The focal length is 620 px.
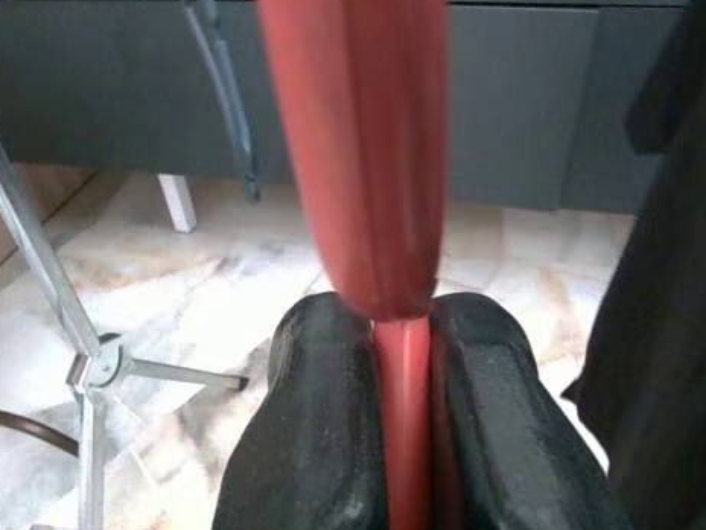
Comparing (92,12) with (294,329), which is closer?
(294,329)

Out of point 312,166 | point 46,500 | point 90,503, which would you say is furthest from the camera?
point 46,500

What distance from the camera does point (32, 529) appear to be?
0.861 meters

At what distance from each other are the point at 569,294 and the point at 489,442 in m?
1.153

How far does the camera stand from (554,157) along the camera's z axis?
94.3cm

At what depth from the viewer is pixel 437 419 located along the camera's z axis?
0.075 m

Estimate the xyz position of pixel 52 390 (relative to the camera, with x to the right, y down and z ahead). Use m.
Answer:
(-0.520, 0.217, 1.047)

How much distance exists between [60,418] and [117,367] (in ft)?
1.187

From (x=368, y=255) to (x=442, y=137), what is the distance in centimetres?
1.5

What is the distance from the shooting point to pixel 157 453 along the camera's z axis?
0.939 metres

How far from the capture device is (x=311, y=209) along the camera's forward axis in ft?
0.238

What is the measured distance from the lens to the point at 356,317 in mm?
80

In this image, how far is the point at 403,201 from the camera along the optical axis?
67 mm

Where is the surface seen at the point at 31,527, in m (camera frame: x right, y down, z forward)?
(-0.462, 0.377, 0.863)

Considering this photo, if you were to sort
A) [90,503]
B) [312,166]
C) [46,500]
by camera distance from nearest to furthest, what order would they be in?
[312,166], [90,503], [46,500]

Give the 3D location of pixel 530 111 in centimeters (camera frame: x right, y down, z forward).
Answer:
(26.0, -22.5, 90.9)

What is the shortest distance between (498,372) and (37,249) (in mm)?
652

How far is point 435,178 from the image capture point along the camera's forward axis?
0.068m

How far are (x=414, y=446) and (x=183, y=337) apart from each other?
3.608 ft

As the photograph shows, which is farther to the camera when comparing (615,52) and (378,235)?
(615,52)

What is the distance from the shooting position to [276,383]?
7.4 cm

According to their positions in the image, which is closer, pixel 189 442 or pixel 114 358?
pixel 114 358

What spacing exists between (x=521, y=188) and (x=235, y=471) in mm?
979
